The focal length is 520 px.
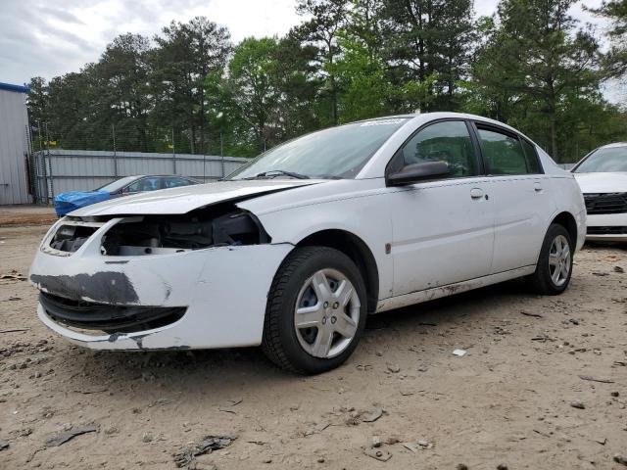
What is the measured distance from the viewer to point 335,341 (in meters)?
3.02

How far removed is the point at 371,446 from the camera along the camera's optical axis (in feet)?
7.06

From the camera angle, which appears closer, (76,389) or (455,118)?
(76,389)

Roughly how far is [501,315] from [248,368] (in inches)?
85.8

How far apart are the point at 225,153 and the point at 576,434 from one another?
29017 mm

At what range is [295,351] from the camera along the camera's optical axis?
274 centimetres

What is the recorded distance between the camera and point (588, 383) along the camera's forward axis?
278 cm

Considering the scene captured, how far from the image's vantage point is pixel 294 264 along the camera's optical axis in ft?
9.03

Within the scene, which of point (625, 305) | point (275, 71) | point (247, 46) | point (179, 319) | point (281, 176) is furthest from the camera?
point (247, 46)

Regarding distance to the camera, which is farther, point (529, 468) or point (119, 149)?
point (119, 149)

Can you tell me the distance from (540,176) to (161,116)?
4548cm

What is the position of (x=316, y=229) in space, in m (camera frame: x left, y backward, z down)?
(-0.02, -2.86, -0.03)

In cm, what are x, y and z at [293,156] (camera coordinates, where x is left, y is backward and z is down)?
(15, -390, -59)

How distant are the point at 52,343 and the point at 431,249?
2.63 meters

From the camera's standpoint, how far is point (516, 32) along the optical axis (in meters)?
34.5

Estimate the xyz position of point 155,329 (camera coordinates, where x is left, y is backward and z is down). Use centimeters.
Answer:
(76, -252, 46)

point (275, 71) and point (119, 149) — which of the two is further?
point (275, 71)

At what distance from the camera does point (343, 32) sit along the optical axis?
33344 mm

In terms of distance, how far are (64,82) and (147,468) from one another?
62983 millimetres

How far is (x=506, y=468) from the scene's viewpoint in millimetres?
1983

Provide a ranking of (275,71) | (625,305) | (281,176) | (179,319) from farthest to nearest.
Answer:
(275,71) > (625,305) > (281,176) > (179,319)

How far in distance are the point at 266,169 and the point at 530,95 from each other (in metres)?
35.3

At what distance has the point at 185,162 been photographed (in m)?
24.8
